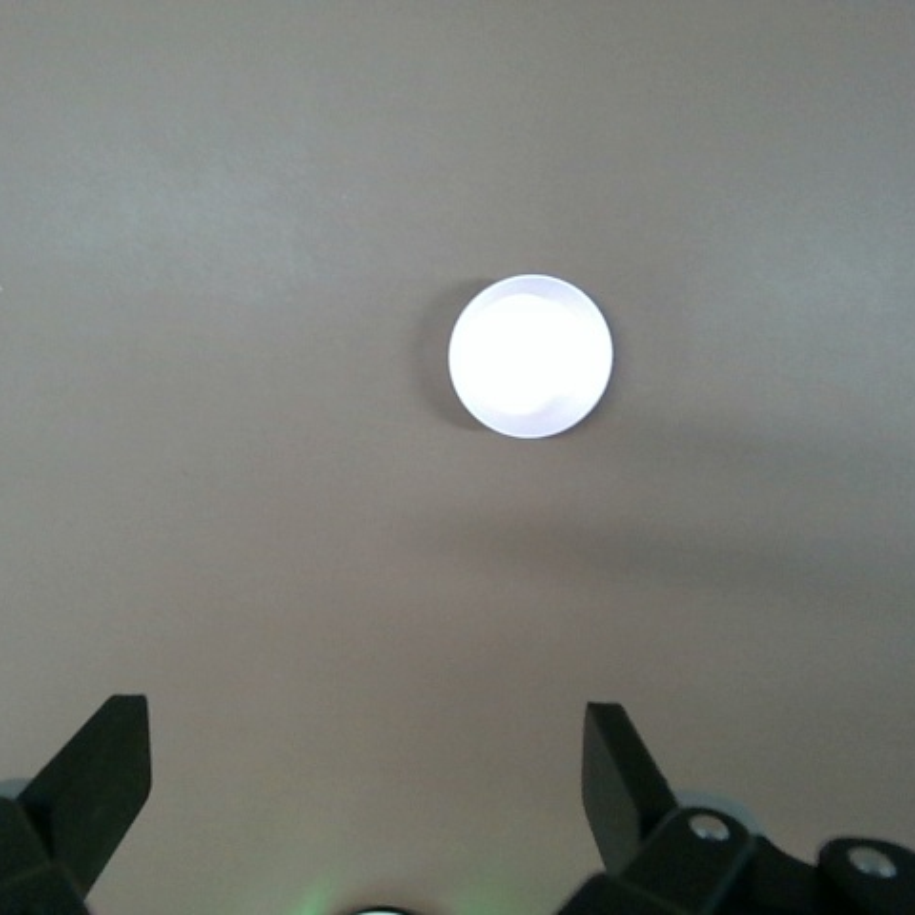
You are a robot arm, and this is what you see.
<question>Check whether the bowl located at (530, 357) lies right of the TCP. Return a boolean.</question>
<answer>True</answer>
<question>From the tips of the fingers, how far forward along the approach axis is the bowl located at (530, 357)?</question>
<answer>Estimated 42.1 centimeters.</answer>
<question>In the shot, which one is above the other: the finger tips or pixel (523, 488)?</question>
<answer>In the shot, pixel (523, 488) is above the finger tips.</answer>
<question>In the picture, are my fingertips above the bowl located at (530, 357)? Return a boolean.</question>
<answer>False.</answer>
